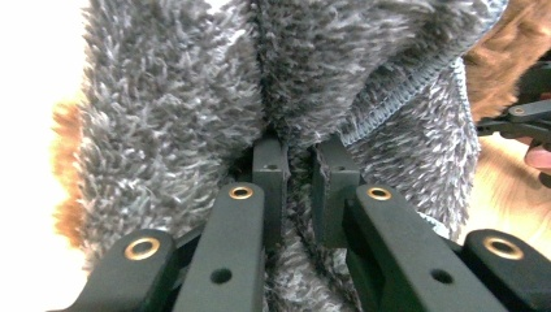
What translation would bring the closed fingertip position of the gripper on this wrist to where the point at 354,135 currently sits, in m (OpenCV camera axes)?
(0.025, -0.003, 0.000)

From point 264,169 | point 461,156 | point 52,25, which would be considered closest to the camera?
point 264,169

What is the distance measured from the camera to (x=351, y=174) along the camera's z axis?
8.2 centimetres

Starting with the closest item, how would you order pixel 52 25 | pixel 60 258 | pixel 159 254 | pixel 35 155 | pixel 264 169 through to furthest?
pixel 159 254 → pixel 264 169 → pixel 60 258 → pixel 35 155 → pixel 52 25

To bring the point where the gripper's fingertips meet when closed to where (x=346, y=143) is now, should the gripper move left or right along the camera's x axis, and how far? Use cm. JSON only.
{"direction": "right", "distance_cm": 2.3}

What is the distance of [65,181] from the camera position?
16.4 cm

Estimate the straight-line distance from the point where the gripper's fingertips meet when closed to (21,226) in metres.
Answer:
0.147

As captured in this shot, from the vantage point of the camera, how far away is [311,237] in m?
0.101

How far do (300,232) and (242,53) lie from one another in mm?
66

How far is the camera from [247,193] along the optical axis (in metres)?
0.078

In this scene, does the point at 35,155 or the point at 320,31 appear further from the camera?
the point at 35,155

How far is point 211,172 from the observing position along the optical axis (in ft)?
0.326

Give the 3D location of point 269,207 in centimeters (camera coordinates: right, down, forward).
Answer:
(-0.2, 1.5, 8.5)

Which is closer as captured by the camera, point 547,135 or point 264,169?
point 264,169

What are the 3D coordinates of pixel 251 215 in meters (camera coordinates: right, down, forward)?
(-0.006, 0.014, 0.067)

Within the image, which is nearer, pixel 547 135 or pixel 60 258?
pixel 60 258

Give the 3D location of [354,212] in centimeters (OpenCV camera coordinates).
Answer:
(2.1, 1.5, 7.6)

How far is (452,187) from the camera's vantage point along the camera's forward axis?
107 millimetres

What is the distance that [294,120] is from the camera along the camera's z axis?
95 mm

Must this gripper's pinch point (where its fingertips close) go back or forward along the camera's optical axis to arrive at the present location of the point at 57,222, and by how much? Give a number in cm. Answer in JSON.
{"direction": "forward", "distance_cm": 4.2}

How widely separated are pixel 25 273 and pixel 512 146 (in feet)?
1.292

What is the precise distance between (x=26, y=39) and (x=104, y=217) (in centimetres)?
23.5

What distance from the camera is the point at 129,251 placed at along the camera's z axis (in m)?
0.060

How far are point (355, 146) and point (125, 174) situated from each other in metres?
0.086

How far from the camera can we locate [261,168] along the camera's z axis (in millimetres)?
83

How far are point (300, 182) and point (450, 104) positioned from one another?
0.207ft

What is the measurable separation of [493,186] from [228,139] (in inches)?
9.84
